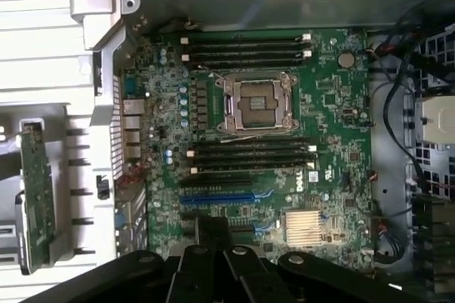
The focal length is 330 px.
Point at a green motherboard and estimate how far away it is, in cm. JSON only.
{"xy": [285, 176], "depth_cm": 41.1}
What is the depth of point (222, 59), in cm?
40.5
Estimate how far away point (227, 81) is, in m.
0.40
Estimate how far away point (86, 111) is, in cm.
42.9
